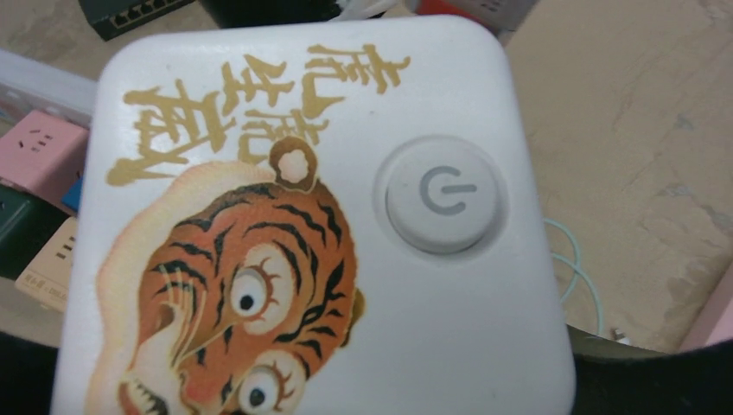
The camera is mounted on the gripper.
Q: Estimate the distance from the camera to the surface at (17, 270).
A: 27.5 centimeters
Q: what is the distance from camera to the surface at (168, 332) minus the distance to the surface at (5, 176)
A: -21.2 centimeters
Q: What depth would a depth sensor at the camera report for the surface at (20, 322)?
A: 29.5 centimeters
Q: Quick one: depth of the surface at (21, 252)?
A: 27.1 centimeters
